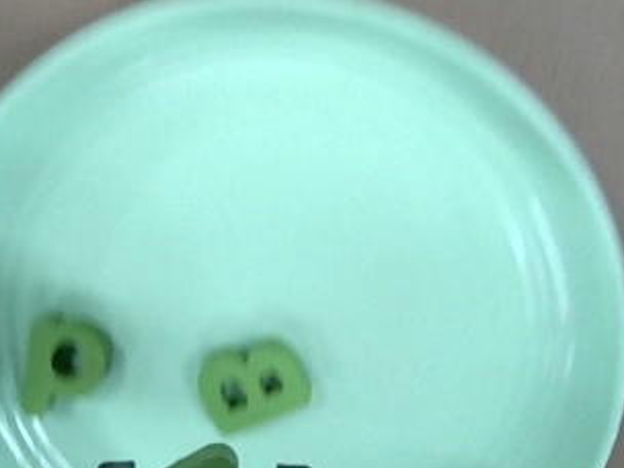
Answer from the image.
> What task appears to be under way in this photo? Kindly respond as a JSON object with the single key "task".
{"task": "picking up letter-shaped pieces from a plate or placing them on it"}
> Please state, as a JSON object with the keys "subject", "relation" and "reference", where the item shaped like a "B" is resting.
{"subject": "green letter B", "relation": "on", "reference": "mint-green plate"}
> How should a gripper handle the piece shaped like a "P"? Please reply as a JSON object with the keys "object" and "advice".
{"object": "letter P", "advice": "Grasp it gently by its outer edges, and avoid pressing hard against the surface beneath it."}
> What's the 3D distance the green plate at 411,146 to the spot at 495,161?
23 millimetres
